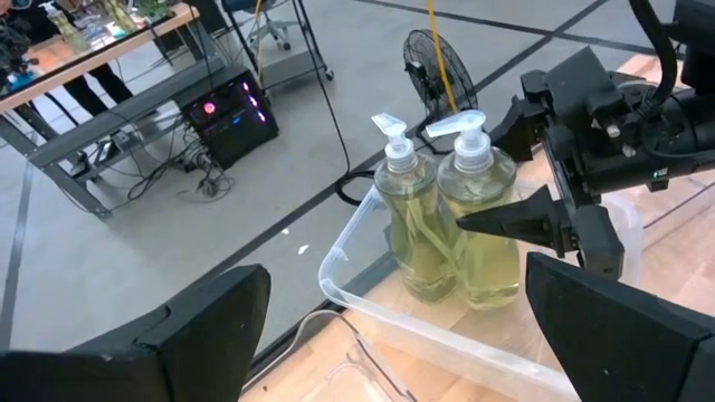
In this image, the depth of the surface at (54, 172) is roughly two hundred eleven centimetres.
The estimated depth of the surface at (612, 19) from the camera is two hundred thirty-nine centimetres.
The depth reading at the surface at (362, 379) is forty-one centimetres.
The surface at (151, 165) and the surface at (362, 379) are two hundred seventy-two centimetres apart.
